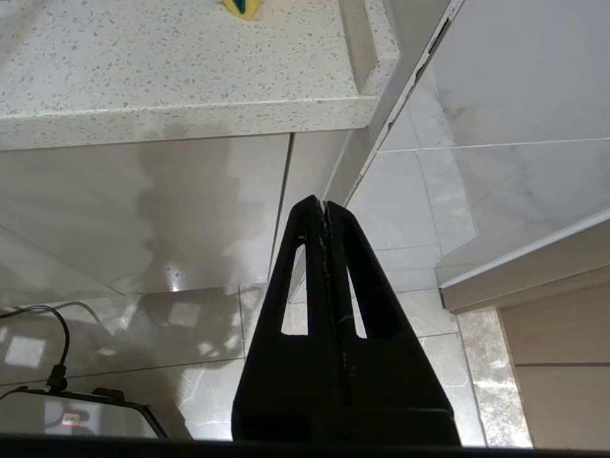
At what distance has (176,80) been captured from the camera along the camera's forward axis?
28.4cm

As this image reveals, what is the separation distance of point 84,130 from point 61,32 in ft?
0.243

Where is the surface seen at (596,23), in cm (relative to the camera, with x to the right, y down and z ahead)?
(17.0, -12.0, 24.6)

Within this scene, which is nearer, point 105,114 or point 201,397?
point 105,114

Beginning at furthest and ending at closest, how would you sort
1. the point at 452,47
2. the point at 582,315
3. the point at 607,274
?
1. the point at 582,315
2. the point at 607,274
3. the point at 452,47

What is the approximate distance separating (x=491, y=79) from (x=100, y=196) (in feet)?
1.285

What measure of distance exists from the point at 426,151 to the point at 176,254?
0.495 meters

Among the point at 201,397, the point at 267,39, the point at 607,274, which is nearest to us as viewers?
the point at 267,39

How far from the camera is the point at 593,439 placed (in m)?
0.855

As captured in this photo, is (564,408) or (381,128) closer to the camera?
(381,128)

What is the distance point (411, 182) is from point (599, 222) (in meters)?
0.381

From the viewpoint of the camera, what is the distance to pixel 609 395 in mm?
799

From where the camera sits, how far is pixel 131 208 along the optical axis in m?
0.484

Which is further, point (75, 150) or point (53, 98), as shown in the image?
point (75, 150)

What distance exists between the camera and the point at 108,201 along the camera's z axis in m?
0.458

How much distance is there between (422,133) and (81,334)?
1031mm

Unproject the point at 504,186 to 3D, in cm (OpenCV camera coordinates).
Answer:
(22.7, -4.9, 47.8)

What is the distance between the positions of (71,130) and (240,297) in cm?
82.1

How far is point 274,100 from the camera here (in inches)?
11.34

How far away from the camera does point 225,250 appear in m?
0.724

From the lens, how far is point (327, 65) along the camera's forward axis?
303 millimetres

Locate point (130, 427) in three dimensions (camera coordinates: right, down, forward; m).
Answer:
(-0.330, 0.375, 0.746)

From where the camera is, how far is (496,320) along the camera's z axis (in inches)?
42.35
